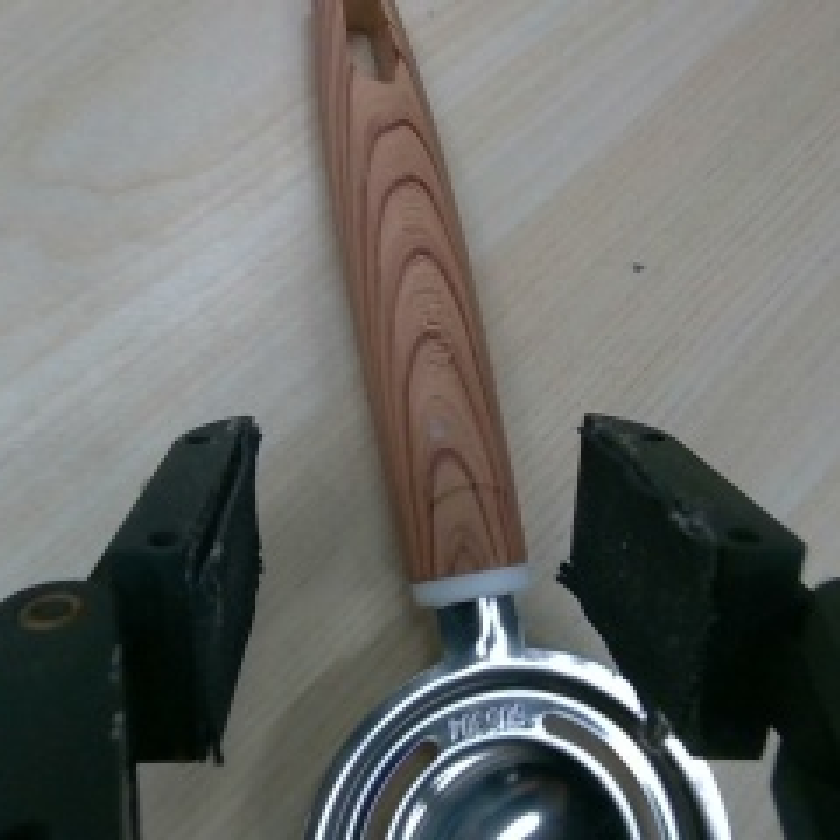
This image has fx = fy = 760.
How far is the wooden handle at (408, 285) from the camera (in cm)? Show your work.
Real span ≈ 2.2 cm
Endpoints: (350, 297), (470, 273)
Apparent span = √((470 - 350)² + (297 - 273)²) = 122 px
Distance = focal length × real span / apparent span = 760 × 2.2 / 122 = 13.7 cm
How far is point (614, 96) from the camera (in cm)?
16.3
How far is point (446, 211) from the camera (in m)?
0.136
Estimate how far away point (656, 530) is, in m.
0.081
